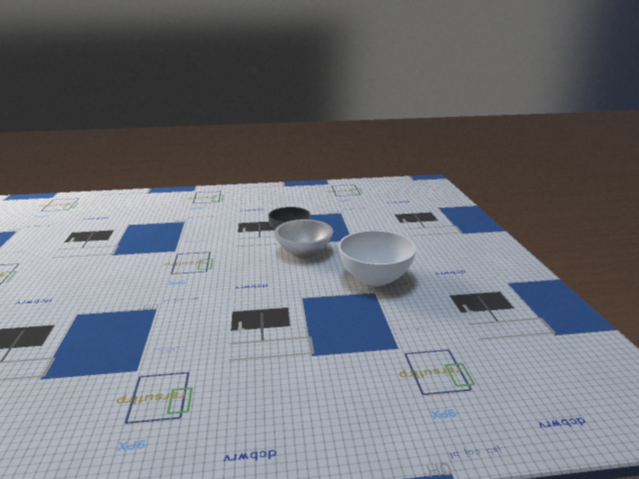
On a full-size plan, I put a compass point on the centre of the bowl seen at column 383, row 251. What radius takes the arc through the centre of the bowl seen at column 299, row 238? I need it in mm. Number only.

133

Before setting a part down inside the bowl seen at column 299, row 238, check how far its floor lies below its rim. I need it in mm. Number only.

31

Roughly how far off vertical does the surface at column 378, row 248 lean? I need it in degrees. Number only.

31

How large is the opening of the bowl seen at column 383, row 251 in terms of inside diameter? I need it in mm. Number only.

99

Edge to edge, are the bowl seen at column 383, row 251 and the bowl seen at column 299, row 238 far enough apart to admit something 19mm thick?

Yes

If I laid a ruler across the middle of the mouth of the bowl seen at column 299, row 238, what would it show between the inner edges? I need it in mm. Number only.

79

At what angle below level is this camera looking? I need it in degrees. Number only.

25

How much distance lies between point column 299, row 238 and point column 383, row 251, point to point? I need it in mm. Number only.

146

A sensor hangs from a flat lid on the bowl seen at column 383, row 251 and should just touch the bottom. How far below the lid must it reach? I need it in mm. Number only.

46

